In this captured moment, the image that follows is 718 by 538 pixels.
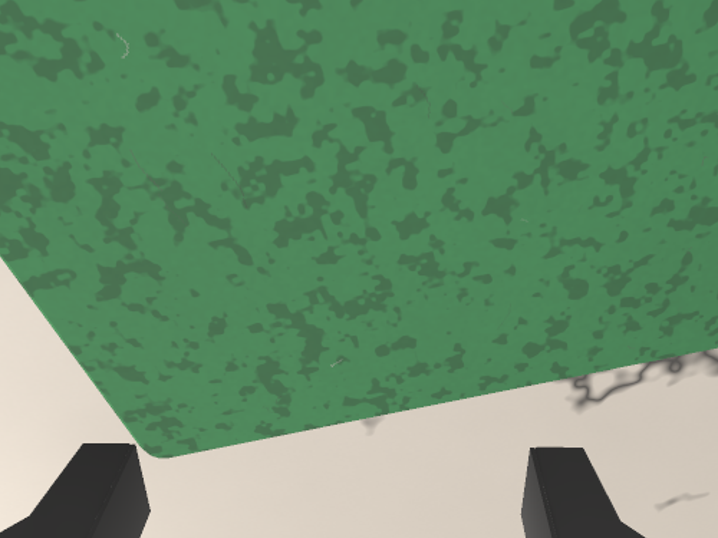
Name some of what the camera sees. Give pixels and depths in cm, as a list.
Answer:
- sponge [394,152]: 5.9 cm

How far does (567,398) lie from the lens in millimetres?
134

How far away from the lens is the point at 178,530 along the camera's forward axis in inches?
6.18

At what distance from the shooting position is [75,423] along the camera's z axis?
0.13 metres

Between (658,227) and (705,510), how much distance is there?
12.8 centimetres

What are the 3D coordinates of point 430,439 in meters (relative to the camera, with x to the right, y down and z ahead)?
(0.015, 0.035, 0.141)

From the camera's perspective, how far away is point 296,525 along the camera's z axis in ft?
0.52

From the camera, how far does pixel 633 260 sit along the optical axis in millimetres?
67

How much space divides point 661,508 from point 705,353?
53 mm

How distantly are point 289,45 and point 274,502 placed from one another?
121 millimetres

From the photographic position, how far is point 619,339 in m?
0.07

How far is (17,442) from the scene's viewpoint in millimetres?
136

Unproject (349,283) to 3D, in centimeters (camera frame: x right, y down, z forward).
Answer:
(-0.1, 0.1, 6.7)

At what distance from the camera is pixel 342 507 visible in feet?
0.51
